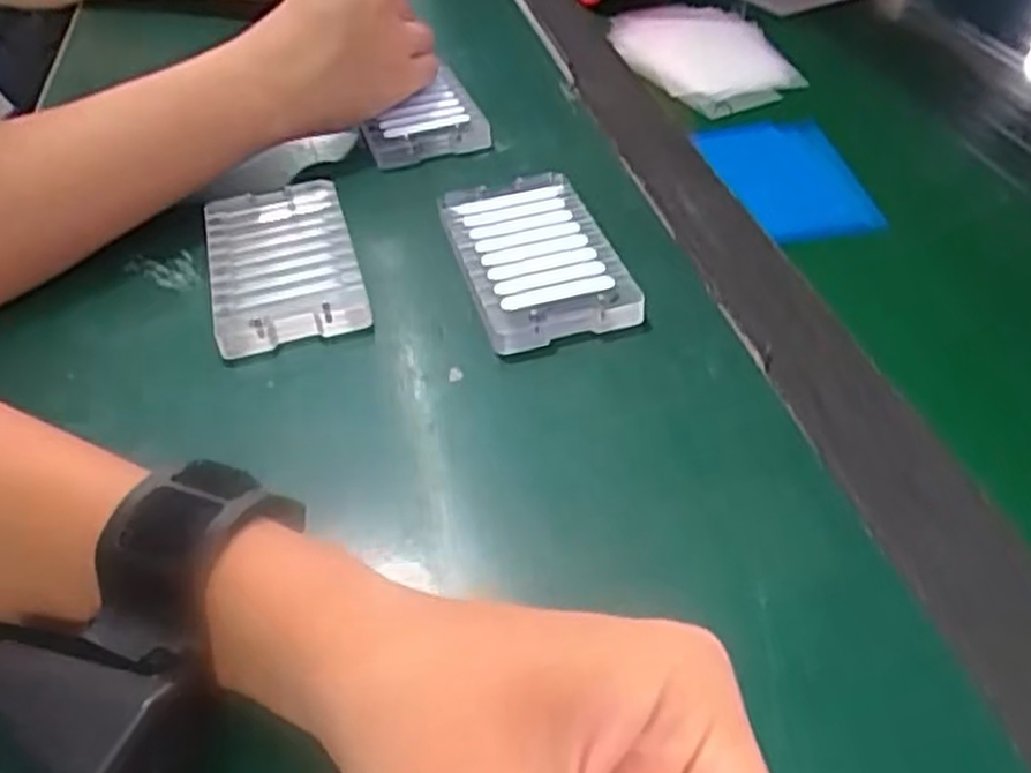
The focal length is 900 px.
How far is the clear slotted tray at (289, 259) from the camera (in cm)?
42.9
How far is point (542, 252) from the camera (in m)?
0.411
